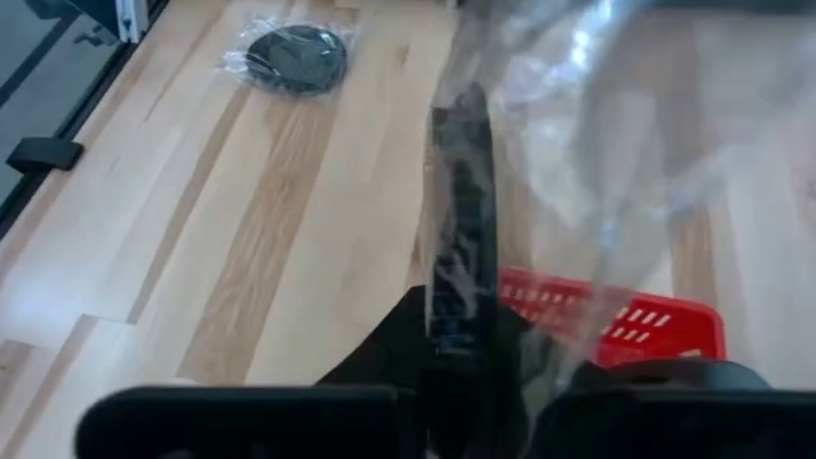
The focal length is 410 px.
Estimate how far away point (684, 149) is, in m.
0.32
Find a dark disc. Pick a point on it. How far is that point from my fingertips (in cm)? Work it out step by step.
Where the fingertips would meet: pixel (448, 301), depth ≈ 10.9 cm
Dark disc: pixel (298, 55), depth ≈ 37.8 cm
Ahead = object depth - fingertip depth = 37.8 - 10.9 = 26.9 cm
Right of the fingertips ≈ -11.1 cm
Down from the fingertips ≈ -18.1 cm
Straight-line distance = √(ahead² + right² + down²) = √(26.9² + (-11.1)² + (-18.1)²) = 34.3 cm
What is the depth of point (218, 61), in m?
0.40
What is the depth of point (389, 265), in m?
0.29
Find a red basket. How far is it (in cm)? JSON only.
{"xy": [664, 327], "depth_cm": 22.2}
